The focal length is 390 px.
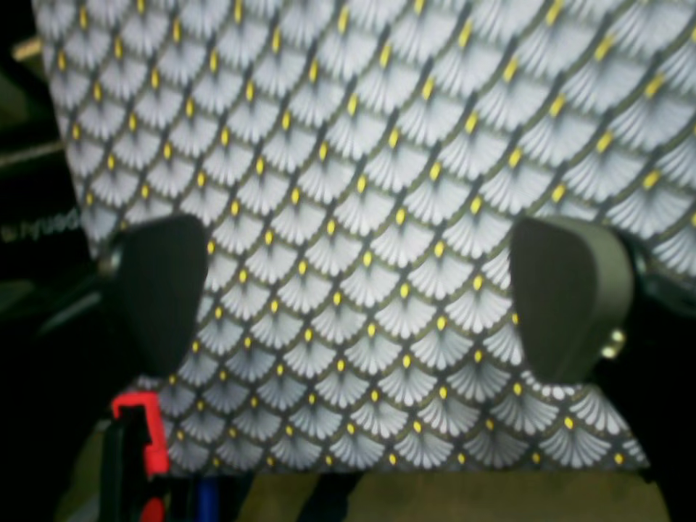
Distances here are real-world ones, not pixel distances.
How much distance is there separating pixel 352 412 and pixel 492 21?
8.73 inches

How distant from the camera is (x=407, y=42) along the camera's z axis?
19.9 cm

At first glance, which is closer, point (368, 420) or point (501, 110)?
point (501, 110)

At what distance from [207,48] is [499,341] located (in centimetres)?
23.1

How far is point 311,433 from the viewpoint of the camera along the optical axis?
243 mm

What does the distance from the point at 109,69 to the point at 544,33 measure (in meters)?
0.246

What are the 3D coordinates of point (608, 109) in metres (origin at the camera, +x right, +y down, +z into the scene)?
(0.122, -0.071, 0.180)

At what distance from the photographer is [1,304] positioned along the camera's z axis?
723mm

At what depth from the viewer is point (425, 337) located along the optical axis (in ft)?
0.718

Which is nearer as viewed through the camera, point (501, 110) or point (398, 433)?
point (501, 110)

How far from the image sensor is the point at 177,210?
24.5 centimetres

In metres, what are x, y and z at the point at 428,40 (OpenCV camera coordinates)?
(0.041, -0.110, 0.196)

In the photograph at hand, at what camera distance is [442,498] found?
1.056m

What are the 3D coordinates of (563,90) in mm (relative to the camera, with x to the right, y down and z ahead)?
(103, -81, 184)

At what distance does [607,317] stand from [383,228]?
15.7 cm

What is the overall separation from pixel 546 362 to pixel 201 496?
1.114 ft

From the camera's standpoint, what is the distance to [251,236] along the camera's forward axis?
0.775 ft

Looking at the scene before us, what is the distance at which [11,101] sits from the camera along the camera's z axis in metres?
0.722

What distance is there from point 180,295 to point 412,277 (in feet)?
0.485

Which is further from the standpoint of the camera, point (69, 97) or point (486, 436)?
point (69, 97)

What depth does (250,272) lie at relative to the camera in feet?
0.786
